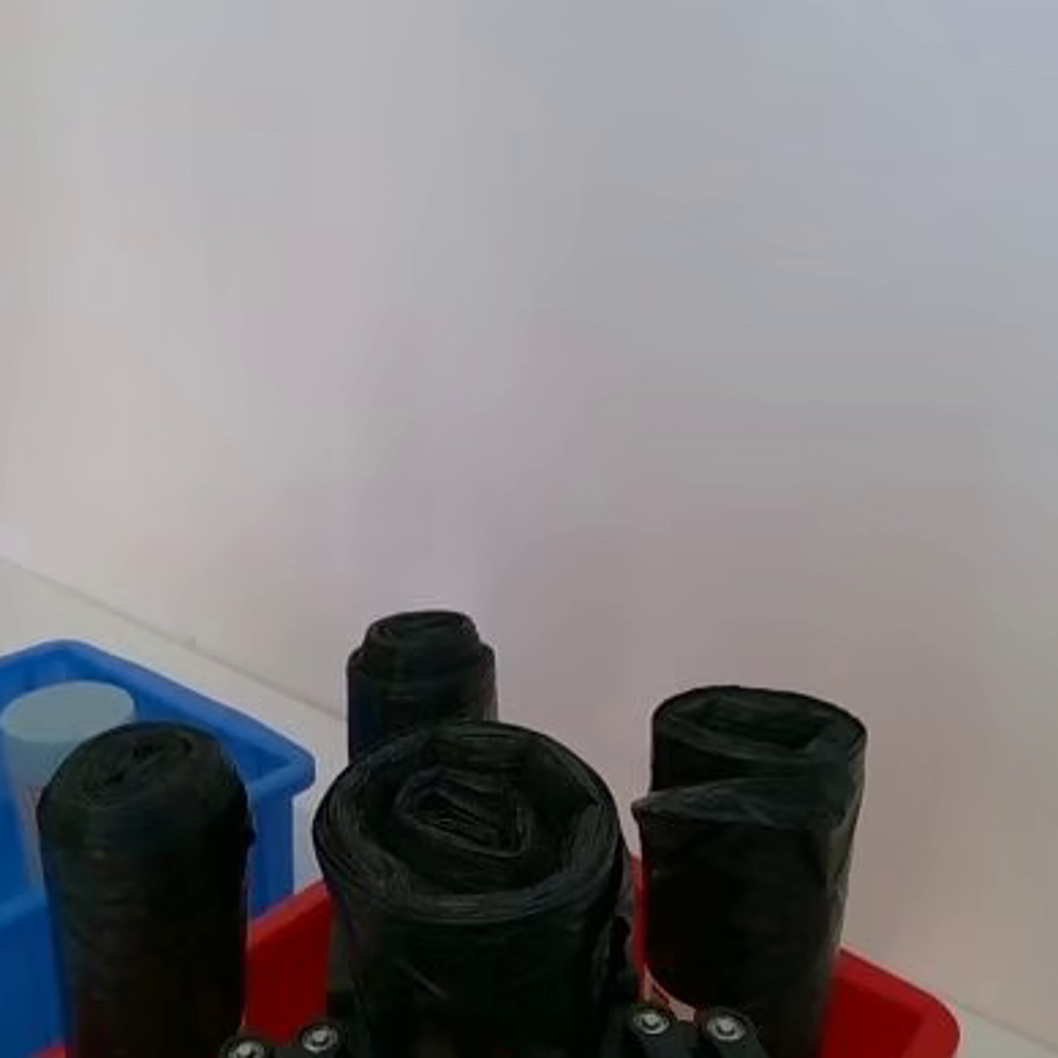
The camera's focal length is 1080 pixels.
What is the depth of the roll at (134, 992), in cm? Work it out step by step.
Real span ≈ 3.7 cm
Opposite edges: (64, 1000), (242, 980)
Apparent span = sqrt((242 - 64)^2 + (1000 - 980)^2) = 179 px
Depth = focal length * real span / apparent span = 1080 * 3.7 / 179 = 22.3 cm
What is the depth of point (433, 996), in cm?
13.2
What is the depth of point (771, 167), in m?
0.35
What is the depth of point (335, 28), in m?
0.45
